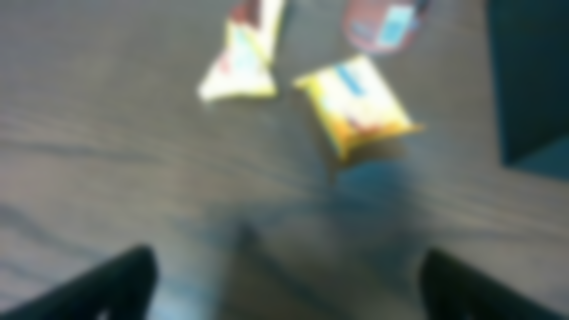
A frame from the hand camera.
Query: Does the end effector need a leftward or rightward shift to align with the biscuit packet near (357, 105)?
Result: right
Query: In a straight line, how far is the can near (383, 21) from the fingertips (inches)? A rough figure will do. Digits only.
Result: 8
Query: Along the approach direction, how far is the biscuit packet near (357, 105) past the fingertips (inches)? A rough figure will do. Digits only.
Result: 5
